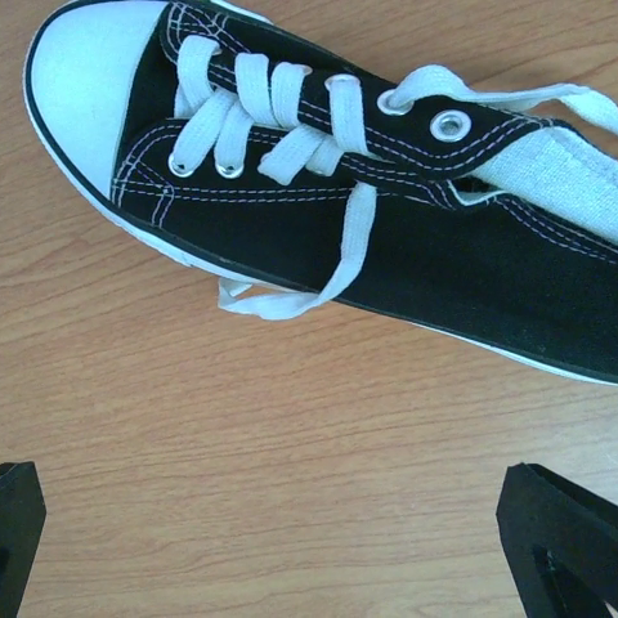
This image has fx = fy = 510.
- If the robot grabbed at the view's centre and missed the white toe cap at <84, 58>, which way should the next attempt move, left or right?
- left
- If the shoe and the white toe cap at <84, 58> swapped places, which way would the white toe cap at <84, 58> have to move across the image, right or left?
- right
